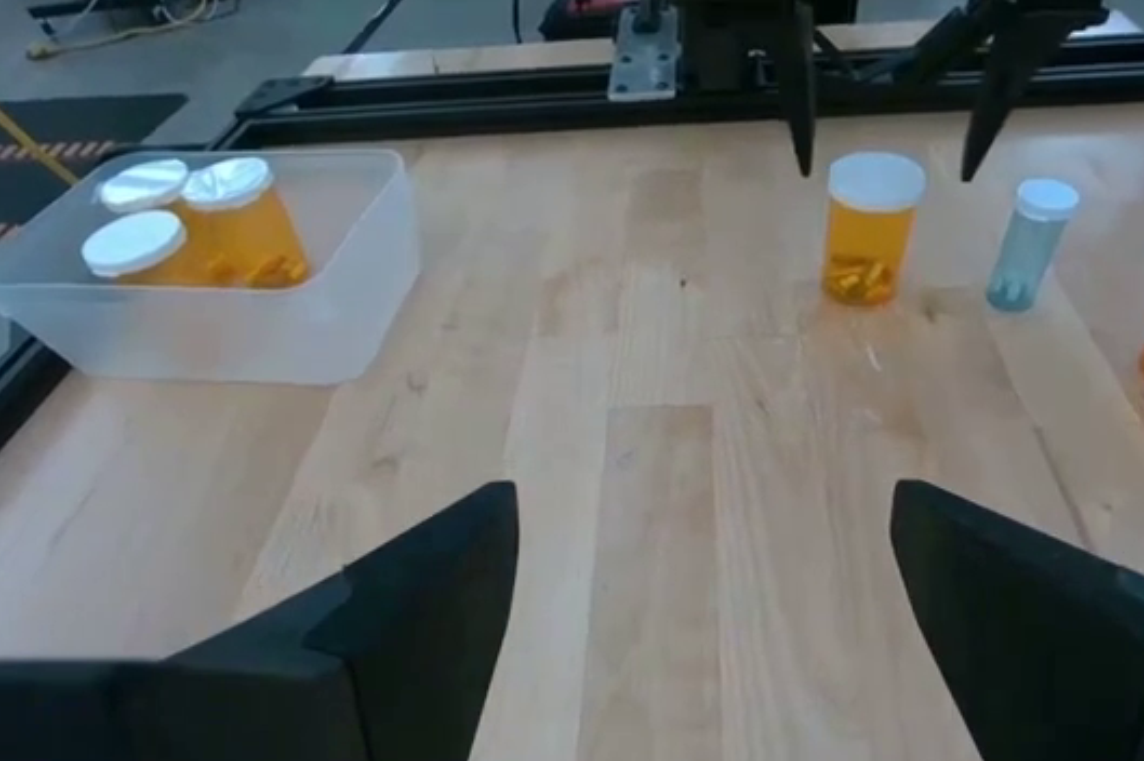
How wide should I open the fingers to get around the small pale bottle seen at (1028, 243)?

Around 1.0 inches

how long is the small pale bottle seen at (1028, 243) actually, not in the image

Around 2.5 inches

Tell me the distance from the camera to the small pale bottle seen at (1028, 243).

Around 12.9 inches

